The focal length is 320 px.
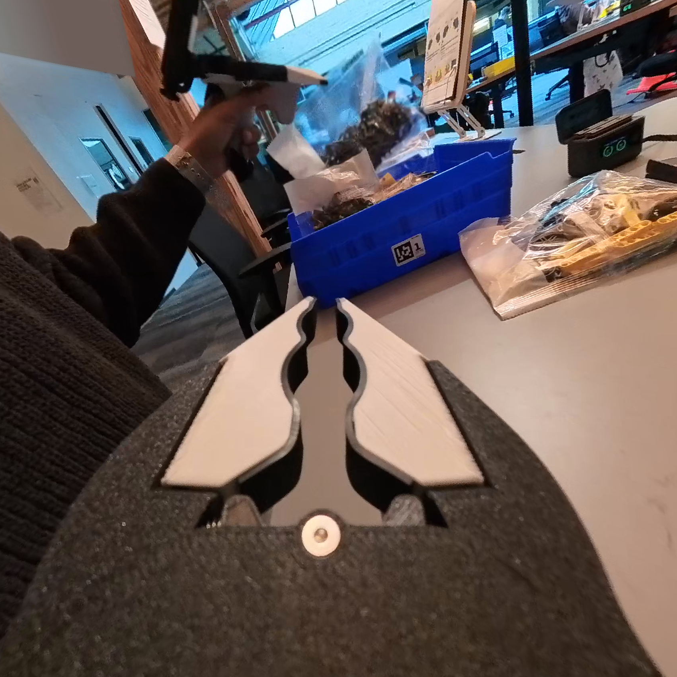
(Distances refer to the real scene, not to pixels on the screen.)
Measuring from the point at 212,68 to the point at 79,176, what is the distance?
436.8 cm

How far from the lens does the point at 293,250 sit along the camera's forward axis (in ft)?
1.24

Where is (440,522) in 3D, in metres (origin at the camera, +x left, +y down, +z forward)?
(-0.019, 0.034, 0.061)

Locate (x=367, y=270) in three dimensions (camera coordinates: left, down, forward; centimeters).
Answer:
(-3.7, -8.8, 41.3)

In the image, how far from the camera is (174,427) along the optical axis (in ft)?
0.25

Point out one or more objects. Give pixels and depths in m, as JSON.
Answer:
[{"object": "blue bin", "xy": [404, 239], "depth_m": 0.400}]

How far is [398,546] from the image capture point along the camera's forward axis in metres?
0.05

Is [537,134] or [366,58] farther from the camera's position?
[537,134]

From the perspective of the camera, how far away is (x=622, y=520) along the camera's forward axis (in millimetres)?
150

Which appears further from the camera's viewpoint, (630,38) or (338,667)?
(630,38)

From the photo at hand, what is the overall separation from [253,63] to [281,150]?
97 millimetres

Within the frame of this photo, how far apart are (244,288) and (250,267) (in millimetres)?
202

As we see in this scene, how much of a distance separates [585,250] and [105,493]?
14.12 inches

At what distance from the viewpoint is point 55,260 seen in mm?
335

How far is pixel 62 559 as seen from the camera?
5.2cm

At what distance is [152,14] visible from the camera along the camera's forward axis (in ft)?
4.65

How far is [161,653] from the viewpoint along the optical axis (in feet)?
0.13

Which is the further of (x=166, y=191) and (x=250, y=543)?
(x=166, y=191)
